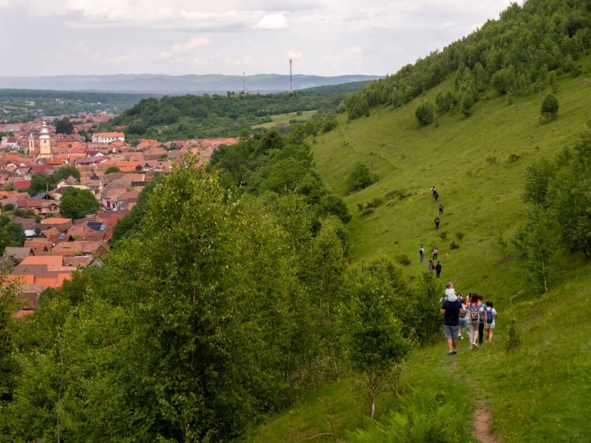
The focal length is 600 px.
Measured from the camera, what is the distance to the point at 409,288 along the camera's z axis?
3194 centimetres

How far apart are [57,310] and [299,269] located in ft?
56.5

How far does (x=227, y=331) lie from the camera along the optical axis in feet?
60.9

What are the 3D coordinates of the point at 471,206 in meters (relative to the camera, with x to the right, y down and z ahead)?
(15.26, -1.28, 52.67)

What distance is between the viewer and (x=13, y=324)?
27.1m

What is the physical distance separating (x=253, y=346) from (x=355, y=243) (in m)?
36.4

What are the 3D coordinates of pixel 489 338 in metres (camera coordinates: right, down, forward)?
(7.22, 4.35, 22.51)

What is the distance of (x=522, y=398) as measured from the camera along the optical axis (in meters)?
16.4

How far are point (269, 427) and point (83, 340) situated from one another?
9.74m

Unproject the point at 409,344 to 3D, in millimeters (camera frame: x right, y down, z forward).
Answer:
(3551, 3821, 18811)

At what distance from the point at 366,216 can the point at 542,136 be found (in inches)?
795

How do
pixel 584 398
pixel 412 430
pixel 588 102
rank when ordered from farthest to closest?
pixel 588 102 > pixel 584 398 > pixel 412 430

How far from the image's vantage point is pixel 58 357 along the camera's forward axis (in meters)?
25.3

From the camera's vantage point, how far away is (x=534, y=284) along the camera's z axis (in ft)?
102

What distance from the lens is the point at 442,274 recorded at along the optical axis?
41.5 m

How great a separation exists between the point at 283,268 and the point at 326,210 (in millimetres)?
35689

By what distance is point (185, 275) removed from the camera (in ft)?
59.7

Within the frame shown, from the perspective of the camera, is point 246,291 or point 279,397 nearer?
point 246,291

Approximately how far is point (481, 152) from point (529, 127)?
623cm

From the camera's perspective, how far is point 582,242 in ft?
106

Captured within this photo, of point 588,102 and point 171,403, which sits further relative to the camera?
point 588,102

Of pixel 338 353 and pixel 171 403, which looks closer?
pixel 171 403

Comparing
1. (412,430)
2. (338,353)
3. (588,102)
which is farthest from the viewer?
(588,102)
